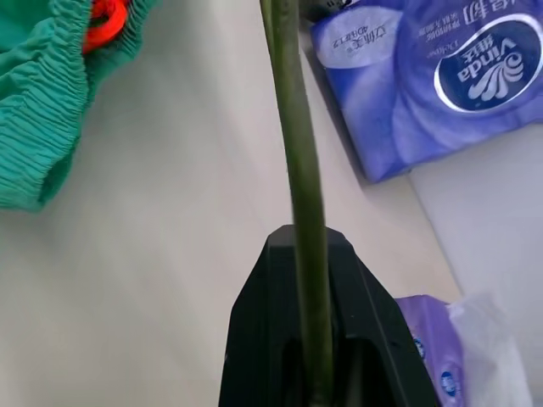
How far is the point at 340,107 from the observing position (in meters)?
0.46

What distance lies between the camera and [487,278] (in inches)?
22.15

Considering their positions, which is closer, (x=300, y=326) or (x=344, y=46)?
(x=300, y=326)

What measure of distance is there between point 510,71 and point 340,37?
206 millimetres

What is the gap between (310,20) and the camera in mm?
489

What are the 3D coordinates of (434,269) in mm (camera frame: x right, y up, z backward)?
(278, -109, -549)

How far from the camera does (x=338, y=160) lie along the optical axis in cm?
46.1

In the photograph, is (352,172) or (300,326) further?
(352,172)

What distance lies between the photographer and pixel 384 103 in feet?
1.41

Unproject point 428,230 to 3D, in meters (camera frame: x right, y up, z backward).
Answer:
(0.281, -0.047, -0.580)

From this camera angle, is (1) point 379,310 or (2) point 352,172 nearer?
(1) point 379,310

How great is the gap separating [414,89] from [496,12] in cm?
11.9

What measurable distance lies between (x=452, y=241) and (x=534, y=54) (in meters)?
0.31

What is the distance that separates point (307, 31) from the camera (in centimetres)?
51.6

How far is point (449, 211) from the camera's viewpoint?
0.57m

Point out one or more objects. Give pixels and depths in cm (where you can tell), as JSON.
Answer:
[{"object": "small purple tissue packet", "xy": [450, 357], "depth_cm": 35.2}, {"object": "wire hanger", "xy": [297, 170]}, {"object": "purple tissue-roll pack", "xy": [441, 76], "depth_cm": 40.8}]

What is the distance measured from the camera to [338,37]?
44.5 cm

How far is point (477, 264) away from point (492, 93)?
0.31 metres
